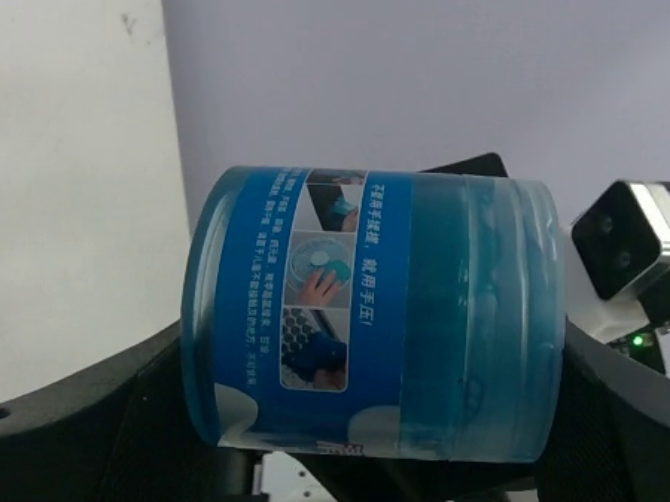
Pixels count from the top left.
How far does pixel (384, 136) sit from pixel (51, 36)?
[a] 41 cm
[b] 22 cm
a

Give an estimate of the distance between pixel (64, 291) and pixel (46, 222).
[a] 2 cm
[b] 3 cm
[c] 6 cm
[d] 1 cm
c

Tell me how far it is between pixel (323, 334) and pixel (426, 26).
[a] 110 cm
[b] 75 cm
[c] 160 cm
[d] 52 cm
b

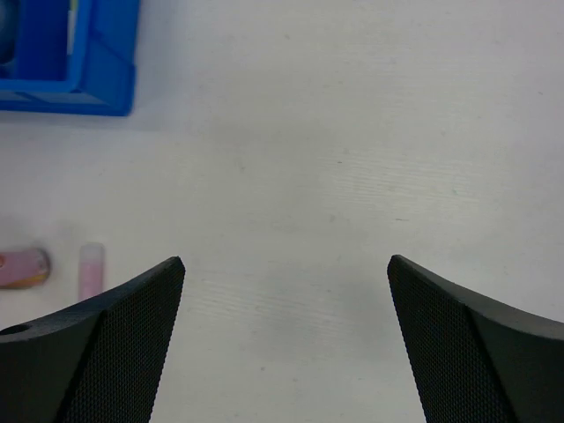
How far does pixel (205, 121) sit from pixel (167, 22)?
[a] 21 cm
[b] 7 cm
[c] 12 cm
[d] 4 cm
c

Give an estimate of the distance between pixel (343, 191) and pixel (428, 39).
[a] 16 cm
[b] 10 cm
a

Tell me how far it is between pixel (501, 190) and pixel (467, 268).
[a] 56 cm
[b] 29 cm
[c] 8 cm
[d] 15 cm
c

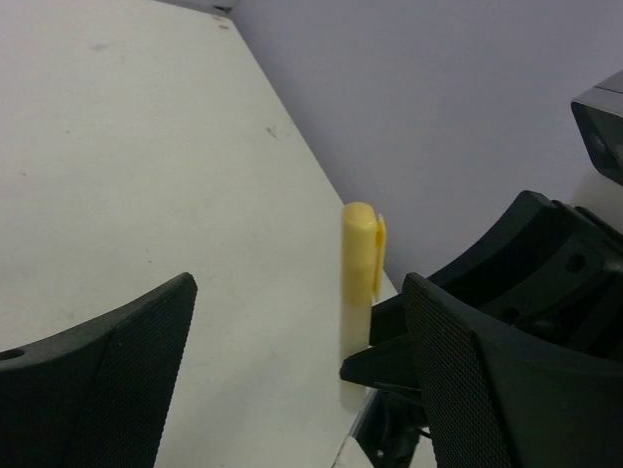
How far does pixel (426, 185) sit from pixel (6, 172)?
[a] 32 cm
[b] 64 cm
b

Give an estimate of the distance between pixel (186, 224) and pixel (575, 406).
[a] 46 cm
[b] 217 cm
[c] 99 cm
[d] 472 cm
a

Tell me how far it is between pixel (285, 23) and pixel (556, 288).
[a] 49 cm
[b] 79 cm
b

